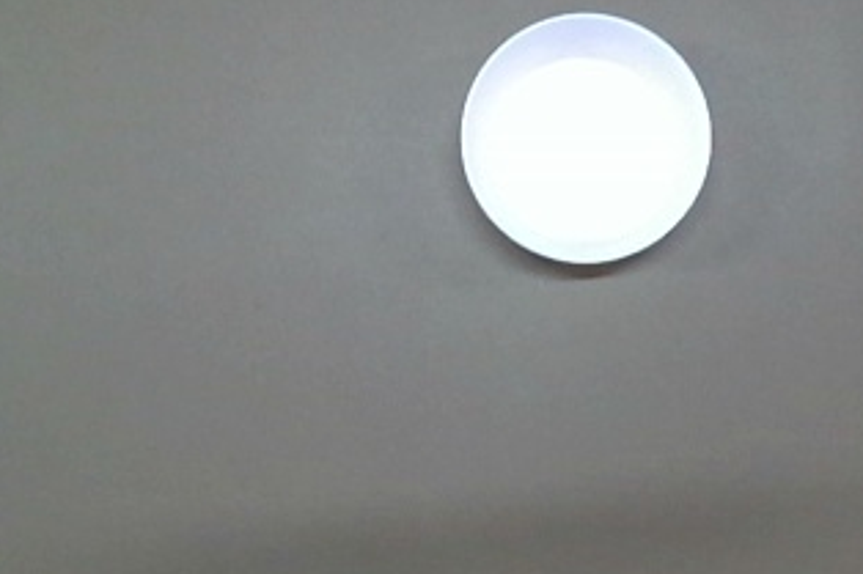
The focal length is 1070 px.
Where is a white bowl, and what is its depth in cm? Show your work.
Location: (586, 119)
Edge pixels: (463, 138), (710, 138)
Apparent size = 710 − 463 = 247 px
True size ≈ 12.4 cm
Depth = focal length × true size ÷ apparent size = 1070 × 12.4 ÷ 247 = 53.7 cm
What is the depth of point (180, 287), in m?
0.54
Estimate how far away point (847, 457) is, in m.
0.56
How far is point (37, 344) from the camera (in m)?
0.54
